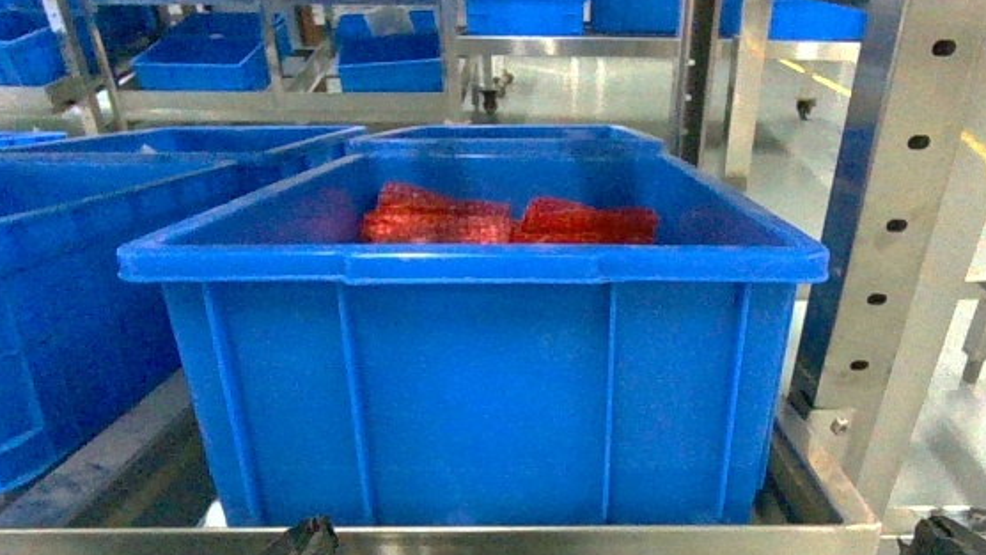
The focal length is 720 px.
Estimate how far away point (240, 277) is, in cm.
34.0
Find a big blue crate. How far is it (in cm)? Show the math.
Location: (403, 383)
Edges: (174, 331), (788, 331)
Apparent size = 788 − 174 = 614 px
Actual size ≈ 31.5 cm
Depth = focal length × actual size ÷ apparent size = 720 × 31.5 ÷ 614 = 36.9 cm
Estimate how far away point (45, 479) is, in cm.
42.3
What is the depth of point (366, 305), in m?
0.352
